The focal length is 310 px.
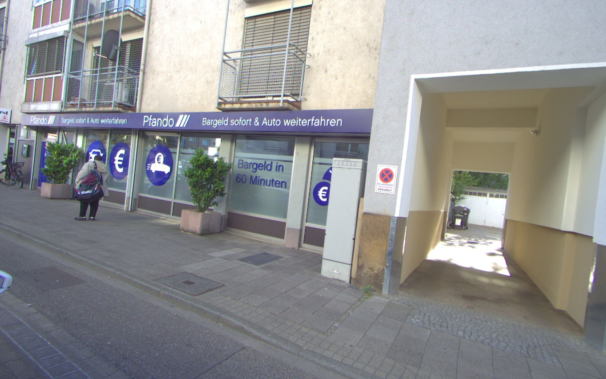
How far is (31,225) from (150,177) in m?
3.28

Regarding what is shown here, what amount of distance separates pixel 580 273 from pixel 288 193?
5.28 metres

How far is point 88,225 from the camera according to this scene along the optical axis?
23.6ft

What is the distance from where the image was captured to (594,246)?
423 centimetres

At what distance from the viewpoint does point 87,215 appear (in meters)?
7.54

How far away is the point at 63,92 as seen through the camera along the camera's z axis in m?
10.7

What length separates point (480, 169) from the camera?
42.8 ft

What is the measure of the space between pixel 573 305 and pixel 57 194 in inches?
545

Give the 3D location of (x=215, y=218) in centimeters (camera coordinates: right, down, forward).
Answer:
(-213, 47, 746)

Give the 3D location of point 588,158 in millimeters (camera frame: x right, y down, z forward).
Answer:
(4194, -563, 4598)

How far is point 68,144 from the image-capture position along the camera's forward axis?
35.4ft

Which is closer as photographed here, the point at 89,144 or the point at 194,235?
the point at 194,235

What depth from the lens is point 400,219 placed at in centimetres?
457

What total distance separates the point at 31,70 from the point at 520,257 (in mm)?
18152

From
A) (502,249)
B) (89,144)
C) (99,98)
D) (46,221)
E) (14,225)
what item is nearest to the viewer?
(14,225)

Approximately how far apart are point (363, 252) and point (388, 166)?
4.26ft

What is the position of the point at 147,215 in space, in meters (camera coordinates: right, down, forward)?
(-4.69, 0.51, 9.33)

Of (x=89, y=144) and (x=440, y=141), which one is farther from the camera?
(x=89, y=144)

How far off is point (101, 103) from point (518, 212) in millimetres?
13300

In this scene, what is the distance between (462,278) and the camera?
6.40m

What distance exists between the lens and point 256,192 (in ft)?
24.8

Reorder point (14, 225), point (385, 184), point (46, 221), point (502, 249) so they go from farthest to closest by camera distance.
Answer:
point (502, 249)
point (46, 221)
point (14, 225)
point (385, 184)

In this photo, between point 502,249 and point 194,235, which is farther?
point 502,249
